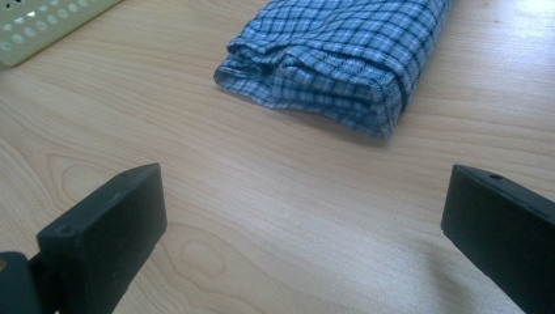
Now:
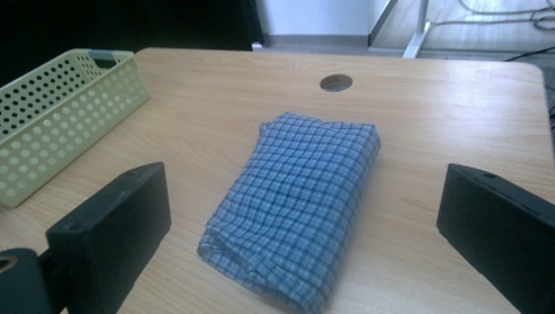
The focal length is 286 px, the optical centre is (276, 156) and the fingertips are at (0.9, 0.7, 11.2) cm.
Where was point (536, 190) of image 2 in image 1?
out of view
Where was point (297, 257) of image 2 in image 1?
[363, 39]
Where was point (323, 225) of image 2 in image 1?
[403, 7]
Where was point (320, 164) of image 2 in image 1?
out of view
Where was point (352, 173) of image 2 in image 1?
out of view
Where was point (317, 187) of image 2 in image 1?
out of view
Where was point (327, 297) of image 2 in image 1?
[406, 101]
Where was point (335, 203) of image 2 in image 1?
out of view
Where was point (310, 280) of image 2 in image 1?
[385, 63]
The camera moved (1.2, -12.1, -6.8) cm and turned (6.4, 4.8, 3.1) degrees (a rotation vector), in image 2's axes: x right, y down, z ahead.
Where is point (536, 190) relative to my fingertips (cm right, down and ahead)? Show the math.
Match in image 1: out of view, so can't triangulate
Estimated depth ≈ 25.1 cm
Right of the camera ≈ 23.0 cm
Down from the camera ≈ 3.0 cm
From the fingertips = (right, down, depth) - fingertips = (23.0, 3.0, 25.1) - (0.9, 0.7, 11.2) = (22.1, 2.3, 13.9) cm
If I closed now, would that point be between the fingertips? no
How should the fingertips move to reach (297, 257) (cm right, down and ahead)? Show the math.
Match in image 1: (363, 39)
Lens distortion: small
Corrected for the turn = (363, 39) rotated by (-6.4, -4.8, -3.1) degrees = (329, 73)
Shift in y = 73 - 257 = -184 px
Pixels from centre = 73 - 156 = -83 px
Depth = (focal length · move down - pixels from centre · move ahead) / shift = (286 · (-12.1) - (-83) · (-6.8)) / (-184) = (-3460.6 - 564.4) / (-184) = -4025 / (-184) = 21.9 cm
Right of the camera = (x - centre x) · depth / focal length = (297 - 276) · 21.9 / 286 = 1.6 cm
Down from the camera = (y - centre y) · depth / focal length = (257 - 156) · 21.9 / 286 = 7.7 cm
From the fingertips = (right, down, depth) - fingertips = (1.6, 7.7, 21.9) - (0.9, 0.7, 11.2) = (0.7, 7.0, 10.7) cm
If I closed now, would that point be between the fingertips? no
